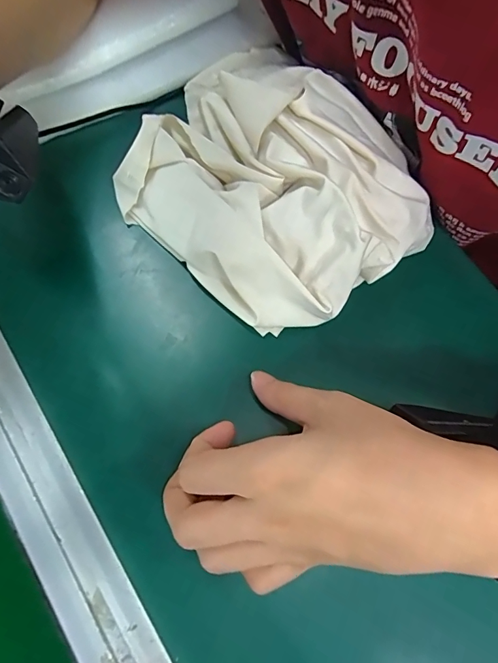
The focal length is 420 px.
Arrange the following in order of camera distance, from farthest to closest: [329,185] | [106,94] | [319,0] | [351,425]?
1. [106,94]
2. [319,0]
3. [329,185]
4. [351,425]

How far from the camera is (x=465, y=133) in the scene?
0.23m

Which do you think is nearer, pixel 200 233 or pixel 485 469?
pixel 485 469

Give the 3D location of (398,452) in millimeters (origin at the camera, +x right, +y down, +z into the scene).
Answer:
(63, 51, 176)

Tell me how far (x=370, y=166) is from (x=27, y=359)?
0.825 feet

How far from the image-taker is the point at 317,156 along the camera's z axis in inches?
10.16

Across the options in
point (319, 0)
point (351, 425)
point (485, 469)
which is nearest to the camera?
point (485, 469)

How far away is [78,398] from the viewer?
0.26 metres

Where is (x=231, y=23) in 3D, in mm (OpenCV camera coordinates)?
(-14, -249, 336)

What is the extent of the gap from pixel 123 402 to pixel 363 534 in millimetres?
163

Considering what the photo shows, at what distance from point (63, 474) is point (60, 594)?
0.06m

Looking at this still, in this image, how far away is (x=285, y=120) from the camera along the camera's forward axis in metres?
0.27

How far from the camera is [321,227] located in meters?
0.24

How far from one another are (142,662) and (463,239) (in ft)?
1.07

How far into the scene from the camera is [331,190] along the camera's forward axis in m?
0.23

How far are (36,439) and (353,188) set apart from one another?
24.4cm

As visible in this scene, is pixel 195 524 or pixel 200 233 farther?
pixel 200 233

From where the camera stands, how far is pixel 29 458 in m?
0.25

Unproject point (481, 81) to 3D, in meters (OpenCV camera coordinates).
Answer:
(0.115, -0.124, 0.206)

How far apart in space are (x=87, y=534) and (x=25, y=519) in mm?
35

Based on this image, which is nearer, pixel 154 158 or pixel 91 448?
pixel 91 448

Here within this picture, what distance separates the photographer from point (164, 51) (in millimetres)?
326

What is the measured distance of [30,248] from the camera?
306 millimetres
